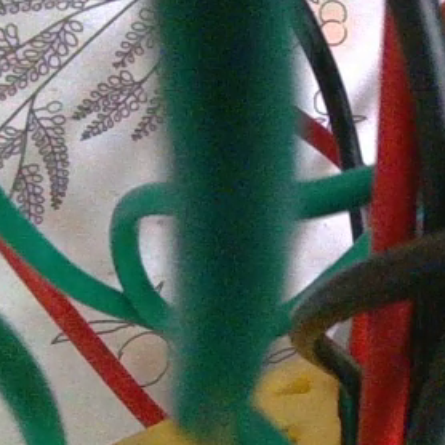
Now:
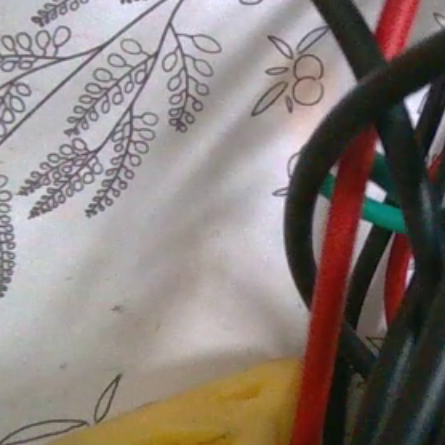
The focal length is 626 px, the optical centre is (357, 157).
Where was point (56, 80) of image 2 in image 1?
[106, 19]
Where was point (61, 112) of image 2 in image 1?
[110, 47]
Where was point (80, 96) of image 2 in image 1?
[127, 33]
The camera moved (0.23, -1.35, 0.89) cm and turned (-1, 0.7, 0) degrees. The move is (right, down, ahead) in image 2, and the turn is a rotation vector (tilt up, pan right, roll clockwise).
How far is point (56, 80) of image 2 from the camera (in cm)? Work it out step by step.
Same point in image 1: (106, 19)
Lens distortion: small
Corrected for the turn = (106, 19) rotated by (1, -0.7, 0) degrees = (96, 7)
Parallax in y = 7 - 80 = -73 px
Pixels from centre = 7 - 157 = -150 px
Depth = (focal length * move down - pixels from centre * move ahead) / parallax = (626 * (-1.35) - (-150) * 0.89) / (-73) = (-845.1 - (-133.5)) / (-73) = -711.6 / (-73) = 9.7 cm
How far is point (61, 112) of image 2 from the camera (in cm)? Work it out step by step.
Same point in image 1: (110, 47)
Lens distortion: small
Corrected for the turn = (110, 47) rotated by (1, -0.7, 0) degrees = (100, 35)
Parallax in y = 35 - 112 = -77 px
Pixels from centre = 35 - 157 = -122 px
Depth = (focal length * move down - pixels from centre * move ahead) / parallax = (626 * (-1.35) - (-122) * 0.89) / (-77) = (-845.1 - (-108.58)) / (-77) = -736.52 / (-77) = 9.6 cm
